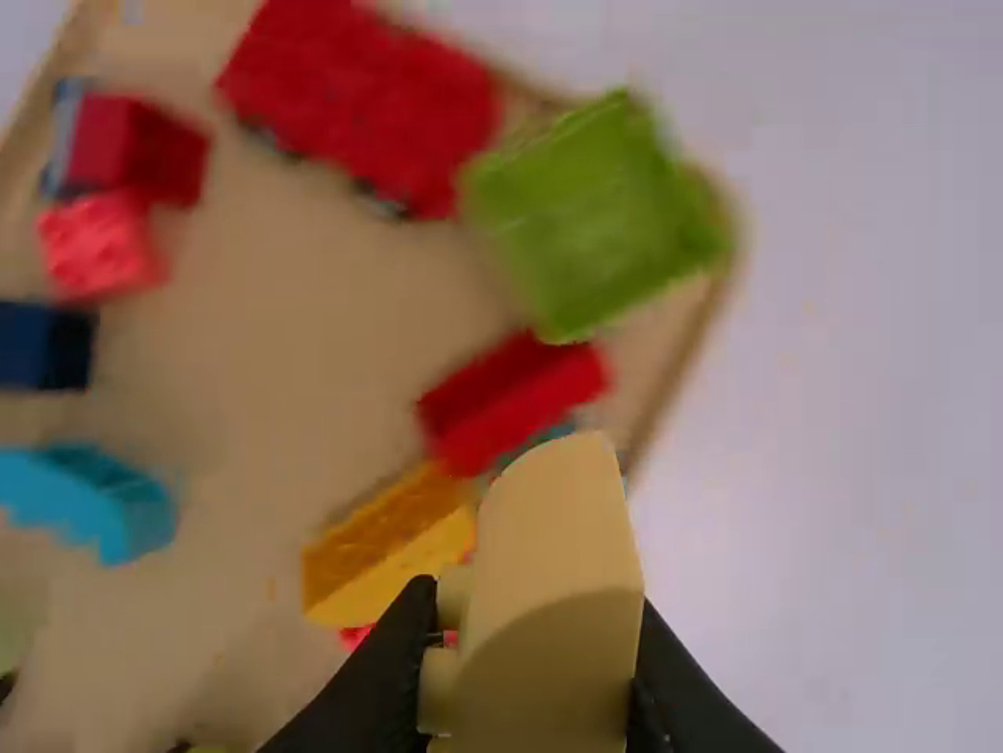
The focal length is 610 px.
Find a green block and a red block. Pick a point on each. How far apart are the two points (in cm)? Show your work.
Green block: pixel (596, 212), depth ≈ 20.1 cm
Red block: pixel (510, 400), depth ≈ 19.7 cm
Offset in the image plane ≈ 6.8 cm
Depth offset = 20.1 - 19.7 = 0.4 cm
Straight-line distance = √(offset in the image plane² + depth offset²) = √(6.8² + 0.4²) = 6.8 cm
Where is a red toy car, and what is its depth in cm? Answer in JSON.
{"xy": [369, 102], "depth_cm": 20.6}
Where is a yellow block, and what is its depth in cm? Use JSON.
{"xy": [557, 614], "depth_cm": 6.2}
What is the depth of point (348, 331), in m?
0.23
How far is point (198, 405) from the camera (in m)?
0.23
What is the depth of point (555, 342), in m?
0.20
